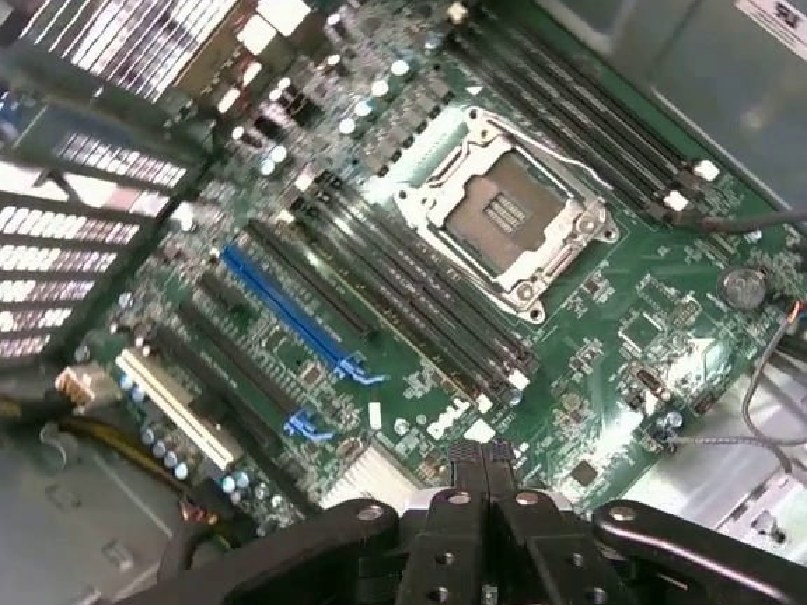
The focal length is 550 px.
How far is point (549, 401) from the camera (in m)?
0.289
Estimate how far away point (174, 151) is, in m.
0.283
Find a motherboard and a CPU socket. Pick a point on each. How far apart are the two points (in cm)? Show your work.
Motherboard: at (437, 251), depth ≈ 29.3 cm
CPU socket: at (506, 209), depth ≈ 28.9 cm
Difference in the image plane ≈ 4.2 cm
Depth difference = 29.3 − 28.9 = 0.4 cm
Distance = √(difference in the image plane² + depth difference²) = √(4.2² + 0.4²) = 4.2 cm
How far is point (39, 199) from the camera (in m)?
0.233
